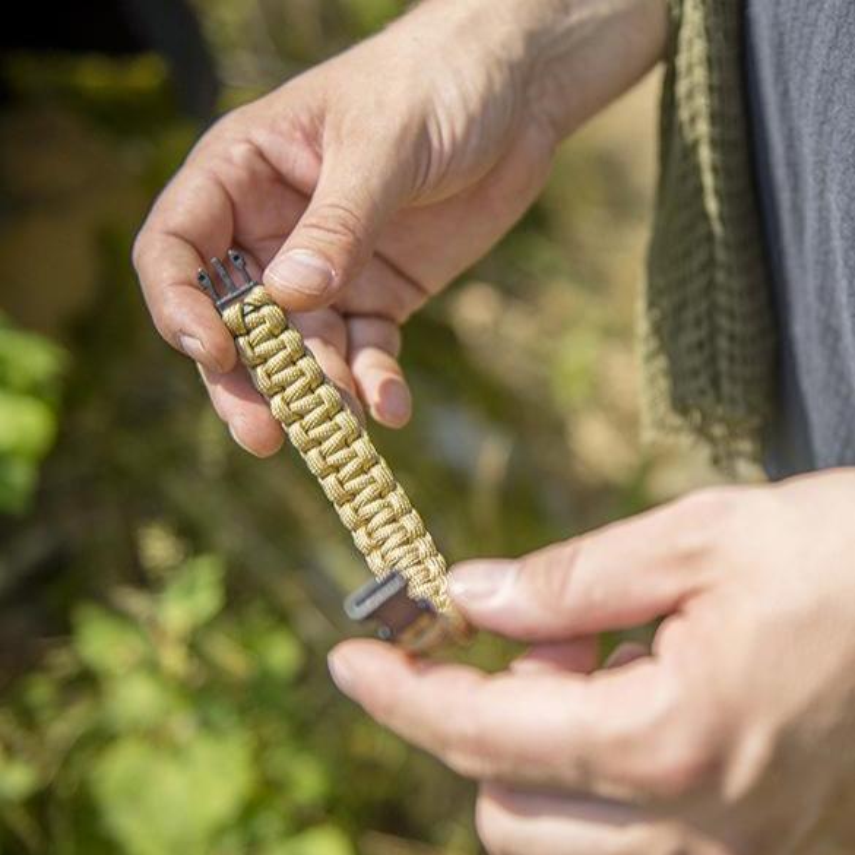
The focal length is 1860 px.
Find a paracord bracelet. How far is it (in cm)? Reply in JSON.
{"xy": [341, 466], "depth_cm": 60.9}
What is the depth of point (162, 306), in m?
0.626
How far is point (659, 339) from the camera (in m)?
0.773
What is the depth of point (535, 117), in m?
0.739
